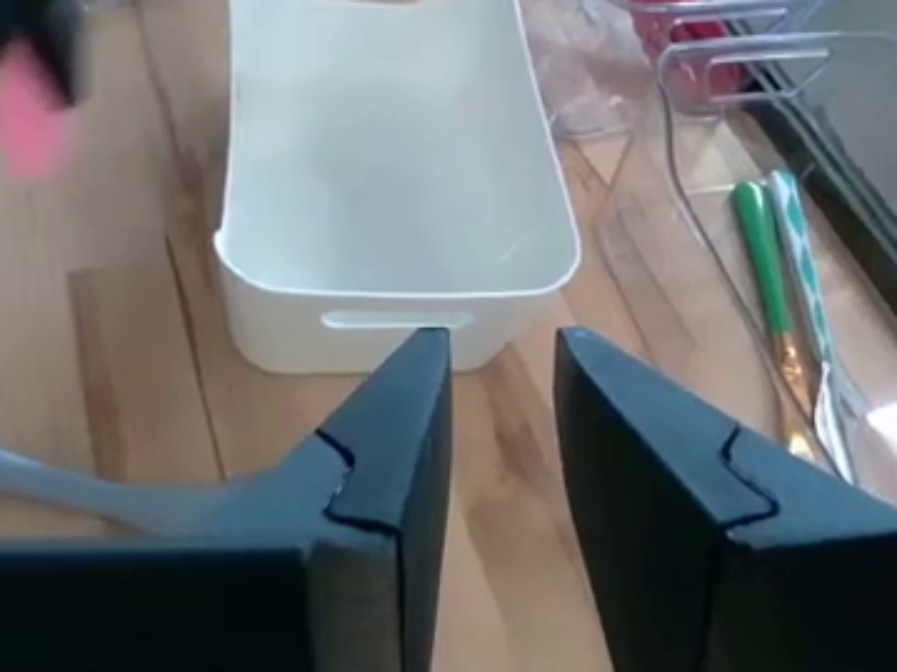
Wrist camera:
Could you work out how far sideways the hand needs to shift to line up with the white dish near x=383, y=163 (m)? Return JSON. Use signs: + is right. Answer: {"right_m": -0.041}
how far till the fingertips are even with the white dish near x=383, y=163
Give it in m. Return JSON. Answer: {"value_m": 0.311}
